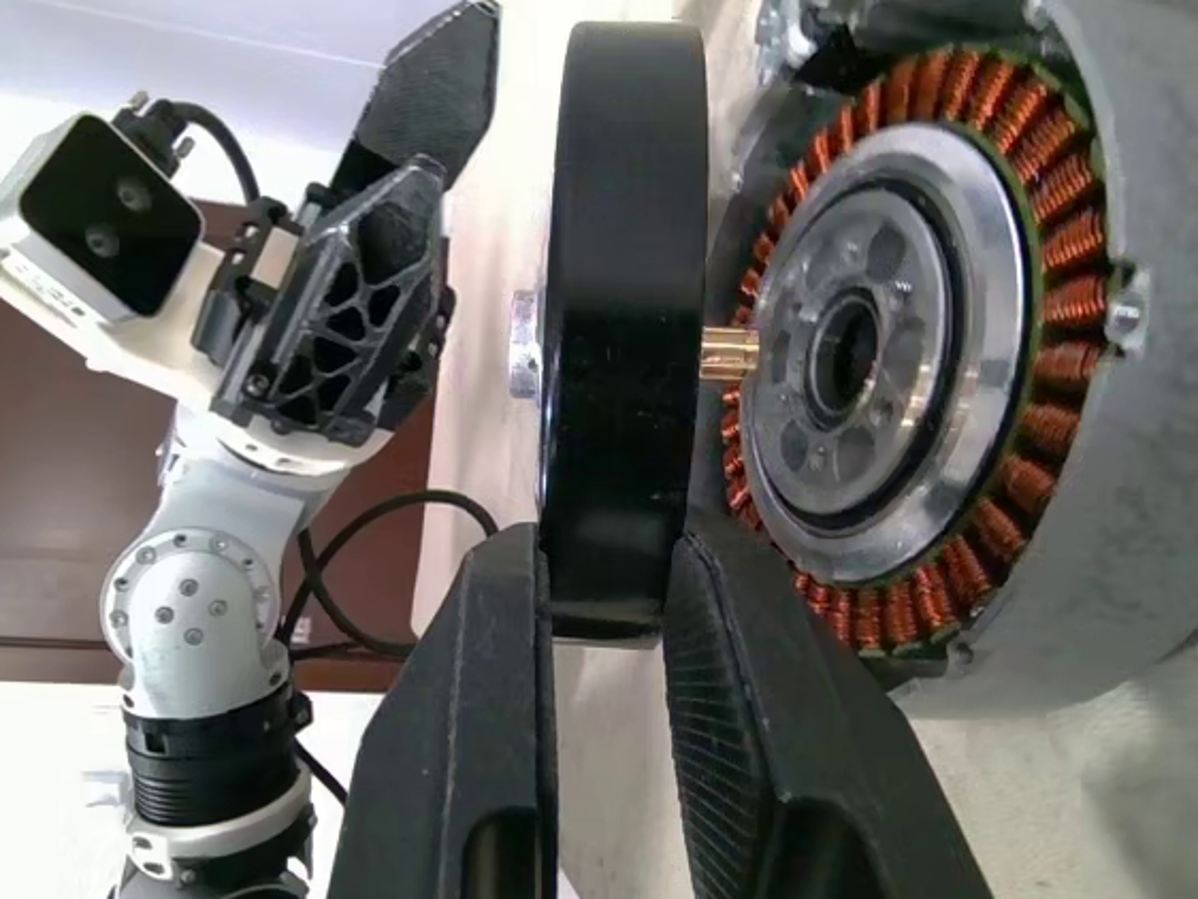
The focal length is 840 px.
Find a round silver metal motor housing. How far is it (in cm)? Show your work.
Position in the image: (892, 314)
Edge pixels: (836, 582), (934, 126)
Apparent size = sqrt((934 - 836)**2 + (582 - 126)**2) = 466 px
Real size ~ 6.2 cm
Distance from the camera = focal length * real size / apparent size = 840 * 6.2 / 466 = 11.2 cm
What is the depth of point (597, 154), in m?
0.088
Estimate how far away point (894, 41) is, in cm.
12.8
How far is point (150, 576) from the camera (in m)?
0.254
